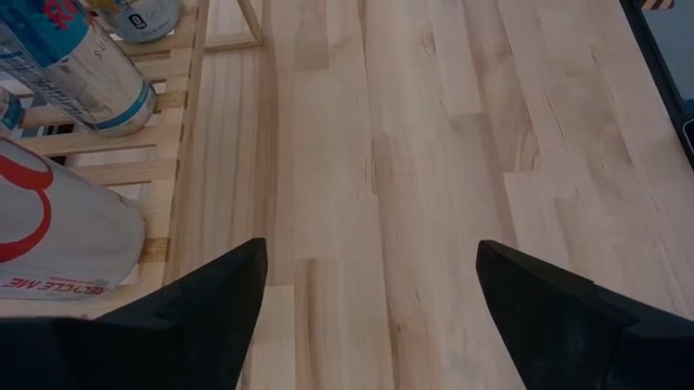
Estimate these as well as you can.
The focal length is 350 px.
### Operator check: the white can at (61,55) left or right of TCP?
left

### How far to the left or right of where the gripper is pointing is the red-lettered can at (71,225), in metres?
left by 0.133 metres

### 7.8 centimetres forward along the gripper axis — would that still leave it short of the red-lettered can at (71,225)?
no

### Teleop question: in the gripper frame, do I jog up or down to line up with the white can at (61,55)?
up

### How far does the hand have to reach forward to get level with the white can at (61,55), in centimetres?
9.4 centimetres

